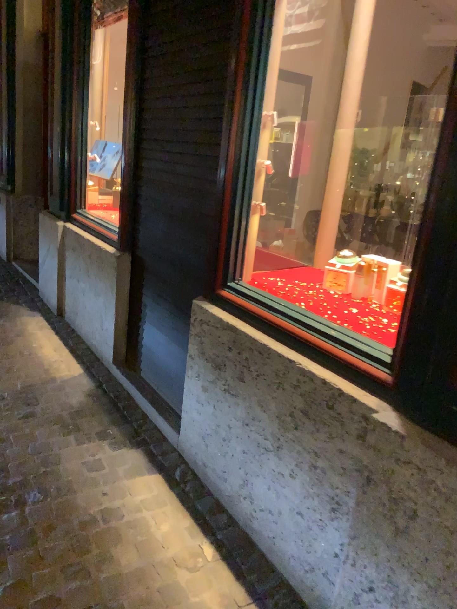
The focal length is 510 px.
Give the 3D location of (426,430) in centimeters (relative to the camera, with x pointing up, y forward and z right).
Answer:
(-32, 121, 48)

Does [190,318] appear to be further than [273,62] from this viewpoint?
Yes

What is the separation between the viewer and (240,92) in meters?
1.87

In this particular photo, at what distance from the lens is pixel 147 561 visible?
173 cm

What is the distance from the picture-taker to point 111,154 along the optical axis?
3588 mm

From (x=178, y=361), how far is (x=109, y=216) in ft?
5.00

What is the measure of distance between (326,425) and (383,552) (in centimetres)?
36

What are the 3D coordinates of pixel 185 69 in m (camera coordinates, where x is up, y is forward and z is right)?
(1.04, 2.30, -0.19)

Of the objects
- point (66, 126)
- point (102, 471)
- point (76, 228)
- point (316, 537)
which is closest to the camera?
point (316, 537)

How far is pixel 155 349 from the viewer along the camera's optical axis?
2674 millimetres

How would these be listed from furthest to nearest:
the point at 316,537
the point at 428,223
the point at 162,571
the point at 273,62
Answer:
the point at 273,62
the point at 162,571
the point at 316,537
the point at 428,223

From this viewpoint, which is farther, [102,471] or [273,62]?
[102,471]

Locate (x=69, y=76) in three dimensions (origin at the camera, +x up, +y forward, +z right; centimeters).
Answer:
(156, 355, -111)

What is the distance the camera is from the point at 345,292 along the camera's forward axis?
6.64 feet

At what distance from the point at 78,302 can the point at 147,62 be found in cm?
164

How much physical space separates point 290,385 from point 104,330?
5.96 ft

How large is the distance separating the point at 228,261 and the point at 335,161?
77 centimetres

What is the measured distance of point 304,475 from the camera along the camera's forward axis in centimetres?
161

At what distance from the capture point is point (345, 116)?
2.29 meters

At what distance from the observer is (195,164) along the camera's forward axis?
2.27 m

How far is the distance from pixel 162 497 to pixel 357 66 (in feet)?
6.59

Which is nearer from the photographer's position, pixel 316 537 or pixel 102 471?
pixel 316 537

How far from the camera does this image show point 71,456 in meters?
2.23
